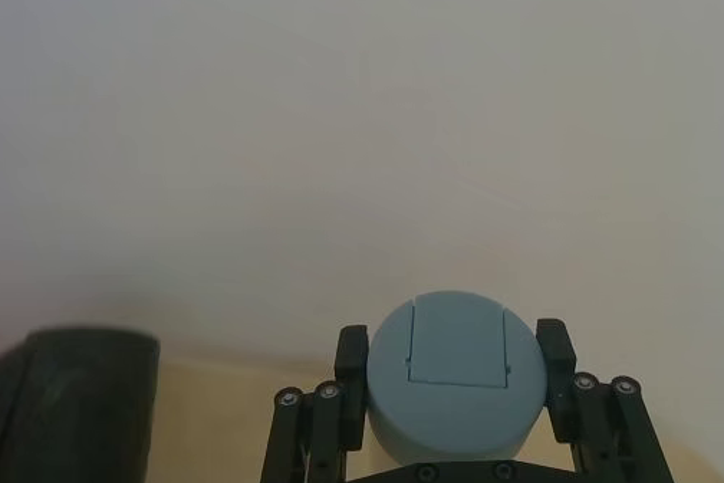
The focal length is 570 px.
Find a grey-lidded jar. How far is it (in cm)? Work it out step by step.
Position in the image: (457, 374)
Opposite edges: (369, 380), (544, 370)
Size in pixels = sqrt((544 - 369)**2 + (380 - 370)**2) = 175 px
Real size ~ 4.7 cm
Depth = focal length * real size / size in pixels = 570 * 4.7 / 175 = 15.3 cm
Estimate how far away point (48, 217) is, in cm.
21.1
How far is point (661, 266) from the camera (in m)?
0.223
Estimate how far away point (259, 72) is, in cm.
17.6
